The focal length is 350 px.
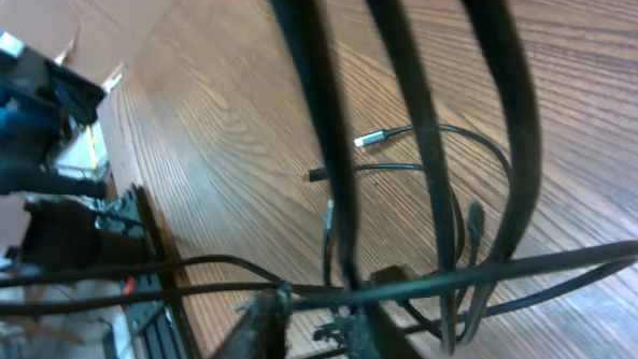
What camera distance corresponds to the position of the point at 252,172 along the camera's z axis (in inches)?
17.45

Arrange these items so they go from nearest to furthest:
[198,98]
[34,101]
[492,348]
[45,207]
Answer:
1. [492,348]
2. [45,207]
3. [198,98]
4. [34,101]

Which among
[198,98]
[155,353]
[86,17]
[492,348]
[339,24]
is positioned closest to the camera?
[492,348]

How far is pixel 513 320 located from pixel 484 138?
5.66 inches

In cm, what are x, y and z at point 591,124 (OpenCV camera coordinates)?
(20.0, -4.1, 25.1)

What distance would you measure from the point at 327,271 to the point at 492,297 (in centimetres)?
14.3

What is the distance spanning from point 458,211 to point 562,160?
8.2cm

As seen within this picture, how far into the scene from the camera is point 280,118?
0.450 m

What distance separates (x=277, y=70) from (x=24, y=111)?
11.294ft

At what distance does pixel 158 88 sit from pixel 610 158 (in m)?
0.713

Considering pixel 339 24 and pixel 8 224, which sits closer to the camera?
pixel 8 224

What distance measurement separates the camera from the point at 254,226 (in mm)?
407

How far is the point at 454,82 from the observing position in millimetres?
327

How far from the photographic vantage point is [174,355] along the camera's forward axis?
1.233ft

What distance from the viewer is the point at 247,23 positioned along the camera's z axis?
0.587 meters

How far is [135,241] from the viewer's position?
0.458 metres

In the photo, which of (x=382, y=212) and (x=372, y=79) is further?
(x=372, y=79)

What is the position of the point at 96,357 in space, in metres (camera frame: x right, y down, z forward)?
(-1.117, 0.894, 1.753)

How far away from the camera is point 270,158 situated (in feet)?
1.419

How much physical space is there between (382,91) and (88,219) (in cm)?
36.0

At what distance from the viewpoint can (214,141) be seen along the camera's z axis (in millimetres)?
515

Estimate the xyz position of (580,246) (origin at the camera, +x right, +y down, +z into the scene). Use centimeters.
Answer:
(17.5, 4.5, 22.9)

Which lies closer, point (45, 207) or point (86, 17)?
point (45, 207)
